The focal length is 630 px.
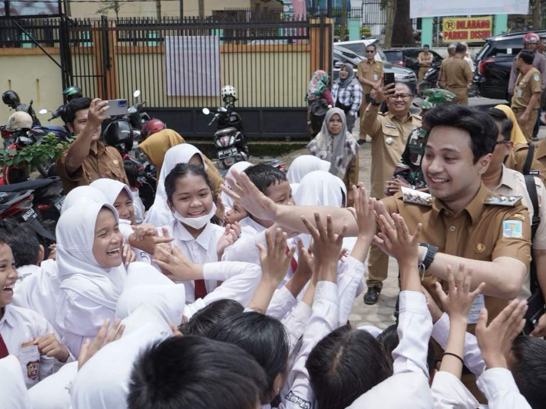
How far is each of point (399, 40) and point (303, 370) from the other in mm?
30098

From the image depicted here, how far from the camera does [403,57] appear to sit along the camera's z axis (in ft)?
70.3

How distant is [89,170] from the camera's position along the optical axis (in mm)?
4888

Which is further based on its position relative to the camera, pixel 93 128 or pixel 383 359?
pixel 93 128

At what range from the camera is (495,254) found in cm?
243

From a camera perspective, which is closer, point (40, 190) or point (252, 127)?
point (40, 190)

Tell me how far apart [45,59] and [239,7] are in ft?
40.2

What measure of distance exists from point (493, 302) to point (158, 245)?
1.58 metres

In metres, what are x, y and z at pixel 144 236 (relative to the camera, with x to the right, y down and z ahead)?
(-0.65, 0.16, 3.18)

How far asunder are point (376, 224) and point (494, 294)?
501 mm

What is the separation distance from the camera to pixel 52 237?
4.96 metres

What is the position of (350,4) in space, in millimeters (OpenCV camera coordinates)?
(4136, -10734, 33481)

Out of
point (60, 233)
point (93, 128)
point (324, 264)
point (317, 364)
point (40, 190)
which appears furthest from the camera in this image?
point (40, 190)

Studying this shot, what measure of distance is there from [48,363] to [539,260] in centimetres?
234

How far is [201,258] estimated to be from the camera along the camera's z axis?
346cm

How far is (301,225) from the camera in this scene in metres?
2.51

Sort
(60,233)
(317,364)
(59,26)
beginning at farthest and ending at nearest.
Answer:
(59,26)
(60,233)
(317,364)

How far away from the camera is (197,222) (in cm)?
346

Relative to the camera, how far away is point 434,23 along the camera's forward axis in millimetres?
32015

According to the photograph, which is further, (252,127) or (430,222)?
(252,127)

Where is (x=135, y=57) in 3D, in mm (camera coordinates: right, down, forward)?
(-2634, -2811, 12029)

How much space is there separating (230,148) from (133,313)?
290 inches
